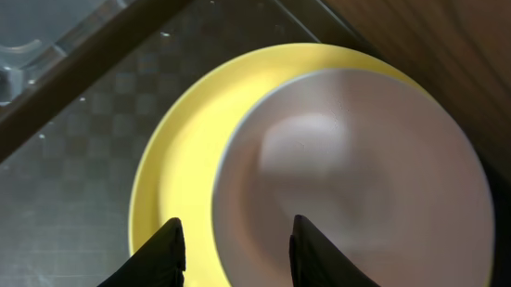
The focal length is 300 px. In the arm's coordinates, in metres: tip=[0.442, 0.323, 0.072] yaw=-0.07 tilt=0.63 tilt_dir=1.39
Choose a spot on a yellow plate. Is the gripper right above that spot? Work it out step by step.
Yellow plate: at (172, 193)
Going straight down, the gripper lands at: (225, 232)
Gap right in the image ≈ -0.027 m
Gap up in the image ≈ 0.016 m
Image right, in the arm's axes = (cos(yaw), sin(yaw)) = (cos(-0.07), sin(-0.07)) = (0.998, -0.070)
Image up, in the arm's axes = (-sin(yaw), cos(yaw)) = (0.070, 0.998)
Move = gap right × image right + gap up × image up = -0.027 × (0.998, -0.070) + 0.016 × (0.070, 0.998) = (-0.026, 0.018) m
New position = tip + move = (0.442, 0.323) + (-0.026, 0.018) = (0.416, 0.341) m
Distance to move = √((-0.026)² + 0.018²) = 0.032 m
Lined up (within 0.02 m)? 0.032 ≥ 0.02, so no
